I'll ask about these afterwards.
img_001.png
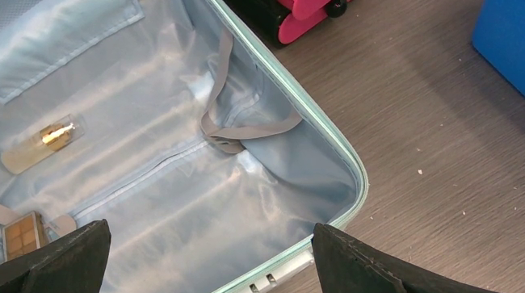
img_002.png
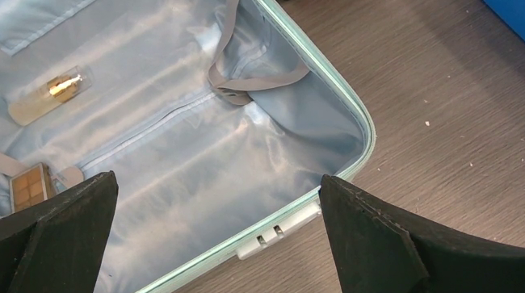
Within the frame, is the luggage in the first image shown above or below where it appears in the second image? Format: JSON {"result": "below"}
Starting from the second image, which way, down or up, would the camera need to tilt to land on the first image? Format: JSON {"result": "up"}
